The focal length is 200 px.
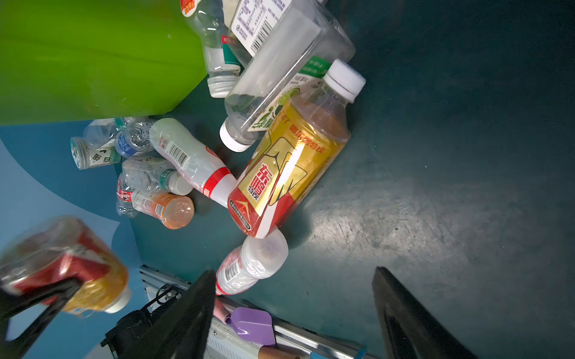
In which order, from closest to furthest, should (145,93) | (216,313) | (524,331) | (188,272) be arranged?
(524,331)
(145,93)
(216,313)
(188,272)

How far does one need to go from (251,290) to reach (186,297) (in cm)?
31.5

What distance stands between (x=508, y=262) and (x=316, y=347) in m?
0.248

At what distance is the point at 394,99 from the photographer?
17.4 cm

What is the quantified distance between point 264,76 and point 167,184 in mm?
296

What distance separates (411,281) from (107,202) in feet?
2.786

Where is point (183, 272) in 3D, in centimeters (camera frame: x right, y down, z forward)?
(-26.4, 25.1, 50.1)

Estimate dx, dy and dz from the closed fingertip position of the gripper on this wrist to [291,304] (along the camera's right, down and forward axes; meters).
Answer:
(0.003, 0.142, 0.203)

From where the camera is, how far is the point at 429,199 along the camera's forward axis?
0.172m

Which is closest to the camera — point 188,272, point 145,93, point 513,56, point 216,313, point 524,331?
point 513,56

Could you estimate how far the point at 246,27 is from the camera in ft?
0.644

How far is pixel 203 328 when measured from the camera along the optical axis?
0.086 meters

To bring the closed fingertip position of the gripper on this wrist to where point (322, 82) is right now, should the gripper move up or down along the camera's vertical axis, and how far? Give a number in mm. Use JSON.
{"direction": "up", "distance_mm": 113}

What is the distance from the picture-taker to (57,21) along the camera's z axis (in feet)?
0.524

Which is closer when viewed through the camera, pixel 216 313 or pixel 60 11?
pixel 60 11

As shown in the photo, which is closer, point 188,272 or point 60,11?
point 60,11

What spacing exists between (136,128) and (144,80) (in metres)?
0.146

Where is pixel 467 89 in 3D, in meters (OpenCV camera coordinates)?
(0.129, -0.051, 0.146)

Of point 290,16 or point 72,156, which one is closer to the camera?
point 290,16

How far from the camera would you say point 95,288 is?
20.7 centimetres

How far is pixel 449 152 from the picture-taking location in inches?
6.24

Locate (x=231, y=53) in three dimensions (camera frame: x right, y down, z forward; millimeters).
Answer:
(-64, -115, 224)

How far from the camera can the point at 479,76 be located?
142 millimetres

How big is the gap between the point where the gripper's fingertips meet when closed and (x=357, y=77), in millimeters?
136

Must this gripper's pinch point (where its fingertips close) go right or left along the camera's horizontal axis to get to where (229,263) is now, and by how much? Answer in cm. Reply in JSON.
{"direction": "left", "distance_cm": 8.1}

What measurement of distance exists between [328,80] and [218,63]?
0.452 ft

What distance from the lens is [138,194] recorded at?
41.8 centimetres
